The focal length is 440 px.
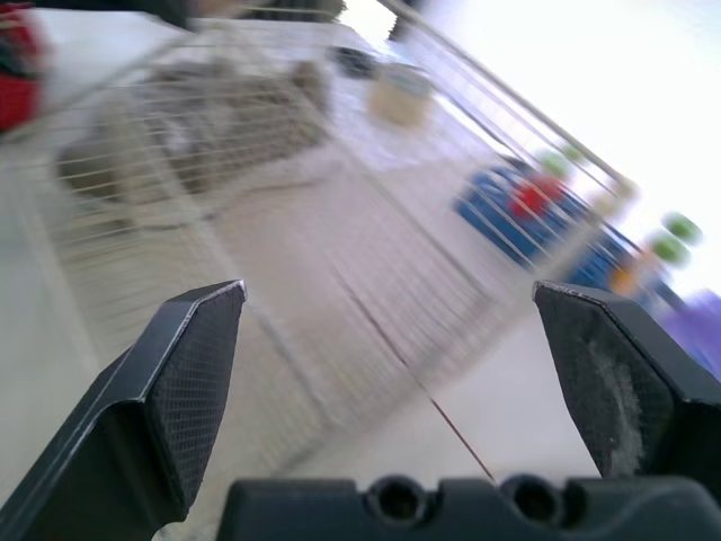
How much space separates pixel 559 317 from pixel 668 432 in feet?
0.111

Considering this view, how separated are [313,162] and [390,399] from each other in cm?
29.7

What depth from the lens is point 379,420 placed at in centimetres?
33.8

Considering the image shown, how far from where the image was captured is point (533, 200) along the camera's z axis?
47.7cm

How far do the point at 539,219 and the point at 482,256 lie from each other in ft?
0.239

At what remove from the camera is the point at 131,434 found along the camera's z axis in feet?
0.199

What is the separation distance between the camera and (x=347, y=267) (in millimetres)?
438

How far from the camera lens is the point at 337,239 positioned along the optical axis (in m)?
0.458

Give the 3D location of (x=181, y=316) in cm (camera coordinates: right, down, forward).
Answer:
(-3.1, 0.7, 7.5)

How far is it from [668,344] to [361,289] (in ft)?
1.184

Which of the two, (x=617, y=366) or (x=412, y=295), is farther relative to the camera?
(x=412, y=295)

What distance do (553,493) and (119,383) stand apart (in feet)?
0.196

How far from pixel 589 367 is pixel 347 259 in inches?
14.64

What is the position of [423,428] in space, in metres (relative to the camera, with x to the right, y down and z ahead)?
(0.049, 0.120, 0.344)

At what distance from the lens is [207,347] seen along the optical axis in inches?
3.20

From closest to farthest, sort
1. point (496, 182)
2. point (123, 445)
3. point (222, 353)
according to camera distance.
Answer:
point (123, 445) → point (222, 353) → point (496, 182)

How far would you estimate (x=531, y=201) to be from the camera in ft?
1.572

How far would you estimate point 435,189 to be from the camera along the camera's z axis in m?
0.562

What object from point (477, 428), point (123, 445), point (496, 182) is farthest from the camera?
point (496, 182)

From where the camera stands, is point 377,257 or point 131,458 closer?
point 131,458

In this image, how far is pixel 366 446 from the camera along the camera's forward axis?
0.320m

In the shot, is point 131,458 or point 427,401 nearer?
point 131,458

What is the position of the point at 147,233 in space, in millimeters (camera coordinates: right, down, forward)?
(-187, -37, 380)
